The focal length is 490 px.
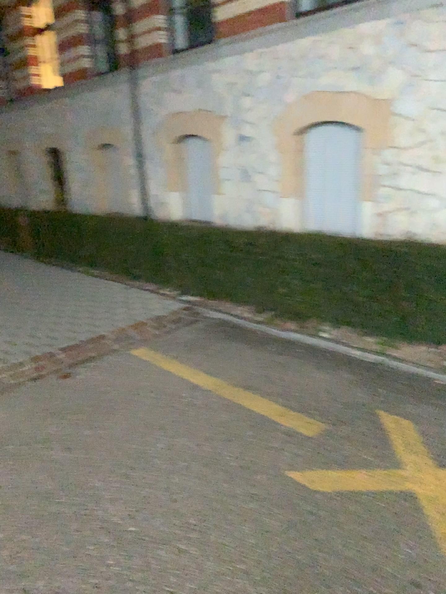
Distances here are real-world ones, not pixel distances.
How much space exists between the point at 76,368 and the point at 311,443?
2035 mm

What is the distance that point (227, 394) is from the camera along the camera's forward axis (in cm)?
322

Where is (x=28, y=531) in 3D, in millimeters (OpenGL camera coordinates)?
(-839, -1043, -2129)

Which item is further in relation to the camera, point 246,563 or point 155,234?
point 155,234

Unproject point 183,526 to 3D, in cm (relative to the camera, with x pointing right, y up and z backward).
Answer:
(-16, -100, -208)

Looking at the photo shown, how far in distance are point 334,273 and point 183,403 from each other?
58.1 inches

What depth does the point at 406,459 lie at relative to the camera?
240 centimetres

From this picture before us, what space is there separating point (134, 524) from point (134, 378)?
1.54 meters

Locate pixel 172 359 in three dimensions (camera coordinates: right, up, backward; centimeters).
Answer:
(-39, -54, -383)

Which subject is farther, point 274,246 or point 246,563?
point 274,246

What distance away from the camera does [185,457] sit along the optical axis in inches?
101

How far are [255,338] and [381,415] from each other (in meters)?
1.45

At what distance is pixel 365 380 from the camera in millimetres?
3240

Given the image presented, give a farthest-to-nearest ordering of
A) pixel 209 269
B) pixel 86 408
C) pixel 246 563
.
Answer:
pixel 209 269
pixel 86 408
pixel 246 563

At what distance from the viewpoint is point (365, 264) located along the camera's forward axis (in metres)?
3.50

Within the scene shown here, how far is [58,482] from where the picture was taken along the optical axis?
246 centimetres

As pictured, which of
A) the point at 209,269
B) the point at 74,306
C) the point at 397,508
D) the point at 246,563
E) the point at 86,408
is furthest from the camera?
the point at 74,306

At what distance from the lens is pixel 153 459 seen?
8.43ft

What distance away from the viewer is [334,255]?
363 centimetres

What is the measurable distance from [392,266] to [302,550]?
2.08 meters

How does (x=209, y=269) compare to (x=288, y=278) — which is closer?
(x=288, y=278)

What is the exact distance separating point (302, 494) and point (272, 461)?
272mm

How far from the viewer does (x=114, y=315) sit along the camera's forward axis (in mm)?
4758
